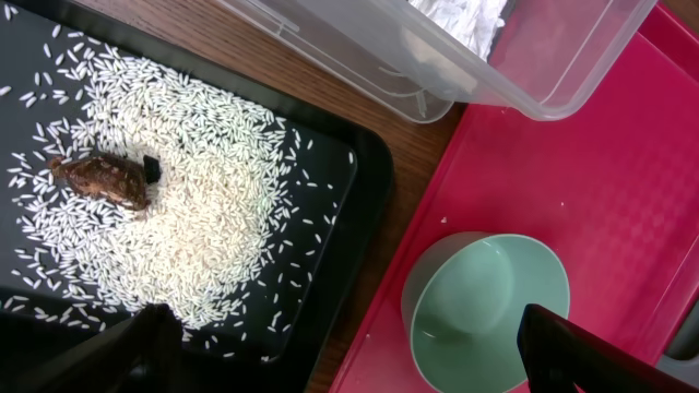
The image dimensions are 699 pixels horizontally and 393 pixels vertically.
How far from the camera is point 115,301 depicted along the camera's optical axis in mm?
215

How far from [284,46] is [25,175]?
15.9 centimetres

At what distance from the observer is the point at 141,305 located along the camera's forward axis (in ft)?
0.719

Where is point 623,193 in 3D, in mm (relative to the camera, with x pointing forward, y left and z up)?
(298, -232, 3)

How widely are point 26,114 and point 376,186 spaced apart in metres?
0.194

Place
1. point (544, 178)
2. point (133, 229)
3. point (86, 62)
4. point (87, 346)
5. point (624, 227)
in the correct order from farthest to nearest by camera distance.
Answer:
point (624, 227)
point (544, 178)
point (133, 229)
point (86, 62)
point (87, 346)

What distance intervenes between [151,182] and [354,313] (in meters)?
0.161

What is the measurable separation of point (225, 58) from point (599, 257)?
0.333 metres

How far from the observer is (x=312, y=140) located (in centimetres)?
22.5

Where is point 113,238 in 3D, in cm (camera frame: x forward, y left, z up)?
(20.7, 13.9, -2.4)

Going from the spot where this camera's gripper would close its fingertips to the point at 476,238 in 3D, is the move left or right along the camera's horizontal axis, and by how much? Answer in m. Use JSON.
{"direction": "right", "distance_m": 0.085}

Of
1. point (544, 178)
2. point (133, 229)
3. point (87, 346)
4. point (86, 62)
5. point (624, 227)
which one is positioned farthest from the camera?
point (624, 227)

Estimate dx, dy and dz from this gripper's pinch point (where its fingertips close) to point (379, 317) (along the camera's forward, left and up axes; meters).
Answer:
(0.168, -0.023, -0.055)

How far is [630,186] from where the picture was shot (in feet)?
0.978

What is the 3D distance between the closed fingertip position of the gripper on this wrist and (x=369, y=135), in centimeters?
12.9

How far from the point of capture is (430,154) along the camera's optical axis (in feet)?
0.822

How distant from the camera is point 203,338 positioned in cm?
23.4

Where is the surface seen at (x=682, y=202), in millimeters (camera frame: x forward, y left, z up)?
(317, -300, -5)

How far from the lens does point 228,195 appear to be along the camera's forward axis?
218 millimetres

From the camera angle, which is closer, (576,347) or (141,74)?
(576,347)

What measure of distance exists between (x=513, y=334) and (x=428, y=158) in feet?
0.517

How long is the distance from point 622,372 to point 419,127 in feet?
0.658

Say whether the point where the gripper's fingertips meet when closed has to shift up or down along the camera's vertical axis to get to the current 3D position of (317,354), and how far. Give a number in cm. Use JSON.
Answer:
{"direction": "down", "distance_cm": 6.3}

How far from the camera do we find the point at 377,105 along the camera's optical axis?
0.234m

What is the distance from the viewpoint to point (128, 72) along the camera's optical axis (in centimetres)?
19.2

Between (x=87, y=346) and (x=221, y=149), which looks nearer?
(x=87, y=346)
